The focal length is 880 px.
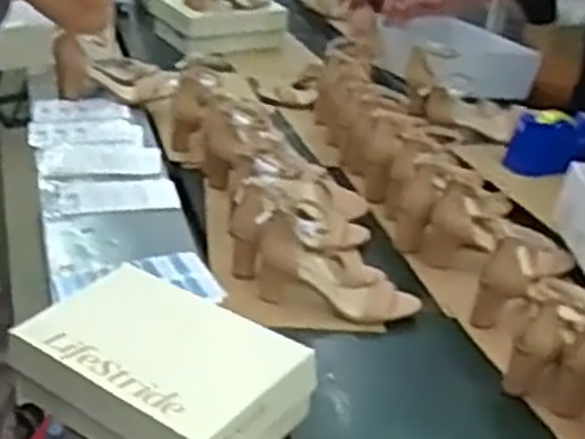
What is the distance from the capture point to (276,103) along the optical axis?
2215 millimetres

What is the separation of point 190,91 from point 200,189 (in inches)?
8.35

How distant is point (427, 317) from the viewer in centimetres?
136.8

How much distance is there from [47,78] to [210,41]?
1.997 ft

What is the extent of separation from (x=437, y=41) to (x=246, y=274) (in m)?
1.048

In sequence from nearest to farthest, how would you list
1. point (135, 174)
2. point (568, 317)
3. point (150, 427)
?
point (150, 427) → point (568, 317) → point (135, 174)

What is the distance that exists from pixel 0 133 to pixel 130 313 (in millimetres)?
1363

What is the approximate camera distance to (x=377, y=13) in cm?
219.3

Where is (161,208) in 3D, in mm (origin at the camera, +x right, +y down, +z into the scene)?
(-233, -20, 1559)

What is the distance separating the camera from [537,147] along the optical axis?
1871 mm

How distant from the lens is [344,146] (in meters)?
1.893

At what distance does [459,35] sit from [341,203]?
0.741 m

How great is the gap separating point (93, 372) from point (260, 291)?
18.53 inches

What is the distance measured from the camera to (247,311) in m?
1.398

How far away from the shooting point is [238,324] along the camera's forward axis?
1.071m

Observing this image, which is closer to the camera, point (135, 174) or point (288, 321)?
point (288, 321)

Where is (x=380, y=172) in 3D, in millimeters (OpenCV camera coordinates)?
(157, -83, 1668)

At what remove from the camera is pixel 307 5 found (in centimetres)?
287.6

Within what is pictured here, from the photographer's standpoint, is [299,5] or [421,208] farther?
[299,5]

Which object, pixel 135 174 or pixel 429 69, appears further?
pixel 429 69

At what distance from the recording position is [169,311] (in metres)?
1.090

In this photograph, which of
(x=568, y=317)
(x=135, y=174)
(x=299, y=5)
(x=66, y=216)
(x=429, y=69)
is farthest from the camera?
(x=299, y=5)

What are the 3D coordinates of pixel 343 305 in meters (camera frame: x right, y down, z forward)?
(0.075, 0.131, 1.344)
